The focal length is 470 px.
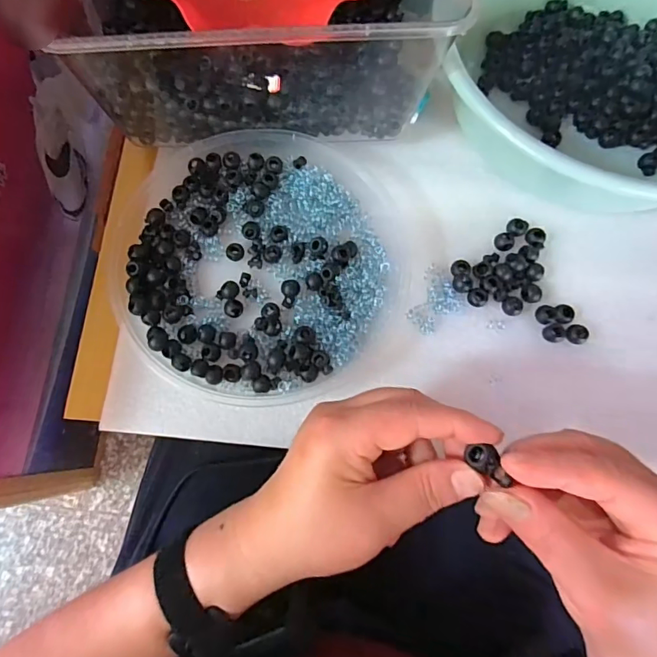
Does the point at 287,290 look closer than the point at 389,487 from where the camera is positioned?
No

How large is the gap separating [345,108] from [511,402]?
0.870 ft

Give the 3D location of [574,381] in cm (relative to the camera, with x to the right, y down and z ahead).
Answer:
(18.6, 3.8, 39.6)

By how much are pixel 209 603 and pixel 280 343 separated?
18.2cm

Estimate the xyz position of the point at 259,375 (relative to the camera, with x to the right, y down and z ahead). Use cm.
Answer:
(-5.5, 3.4, 36.4)

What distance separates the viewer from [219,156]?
0.40 metres

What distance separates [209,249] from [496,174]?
26.8cm

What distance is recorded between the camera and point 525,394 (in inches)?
15.33

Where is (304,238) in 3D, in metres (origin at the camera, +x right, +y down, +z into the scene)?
(-0.023, -0.079, 0.403)

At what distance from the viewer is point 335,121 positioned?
1.303ft

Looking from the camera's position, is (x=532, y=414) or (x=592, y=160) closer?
(x=532, y=414)

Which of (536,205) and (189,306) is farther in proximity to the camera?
(536,205)

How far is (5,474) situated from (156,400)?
13.04 inches

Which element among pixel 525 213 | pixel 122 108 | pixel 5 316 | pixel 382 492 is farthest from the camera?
pixel 5 316

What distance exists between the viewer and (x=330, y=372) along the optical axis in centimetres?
36.9

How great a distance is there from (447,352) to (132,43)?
319 millimetres

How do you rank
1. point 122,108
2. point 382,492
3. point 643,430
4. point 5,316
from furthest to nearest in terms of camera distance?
point 5,316
point 643,430
point 122,108
point 382,492

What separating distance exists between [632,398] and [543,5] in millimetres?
387

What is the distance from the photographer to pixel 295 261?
399mm

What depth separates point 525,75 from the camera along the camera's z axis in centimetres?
46.5

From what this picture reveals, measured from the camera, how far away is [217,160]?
1.299 feet

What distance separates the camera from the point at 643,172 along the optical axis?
1.453 ft

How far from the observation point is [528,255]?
1.353 ft
